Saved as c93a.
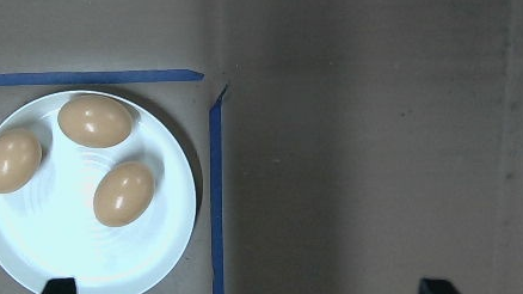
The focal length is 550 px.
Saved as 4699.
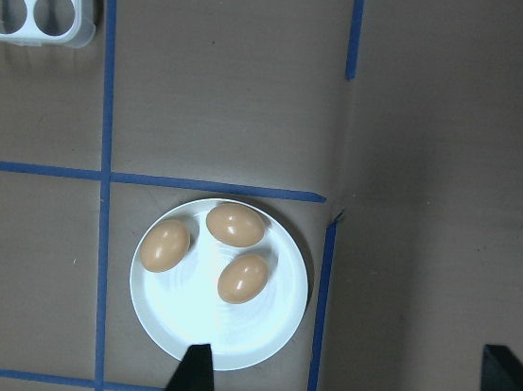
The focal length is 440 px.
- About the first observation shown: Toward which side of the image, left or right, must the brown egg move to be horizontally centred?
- right
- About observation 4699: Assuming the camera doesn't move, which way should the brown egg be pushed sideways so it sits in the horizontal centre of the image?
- right
